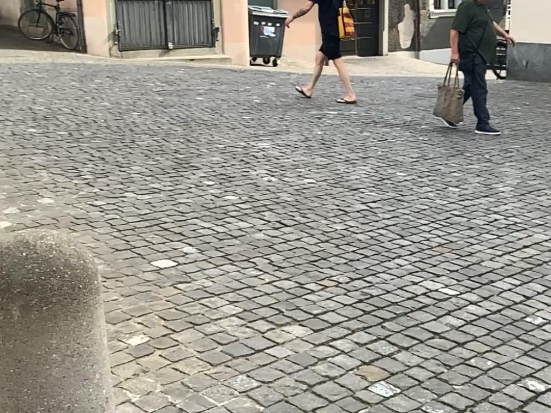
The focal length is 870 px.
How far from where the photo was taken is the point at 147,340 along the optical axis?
3479 millimetres

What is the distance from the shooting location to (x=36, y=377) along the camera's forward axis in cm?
245

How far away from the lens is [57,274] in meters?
2.43

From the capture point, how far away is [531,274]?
4513 mm

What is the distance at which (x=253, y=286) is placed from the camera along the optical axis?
412 cm

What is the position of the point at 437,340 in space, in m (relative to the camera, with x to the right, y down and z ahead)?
(0.68, 0.56, 3.59)

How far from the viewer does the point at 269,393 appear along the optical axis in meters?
3.05

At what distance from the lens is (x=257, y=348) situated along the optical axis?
11.3 ft

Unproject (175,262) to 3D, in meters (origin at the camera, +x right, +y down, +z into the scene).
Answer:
(-0.49, 0.28, 4.41)

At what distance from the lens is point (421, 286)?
4247 mm

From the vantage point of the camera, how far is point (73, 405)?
8.21 feet
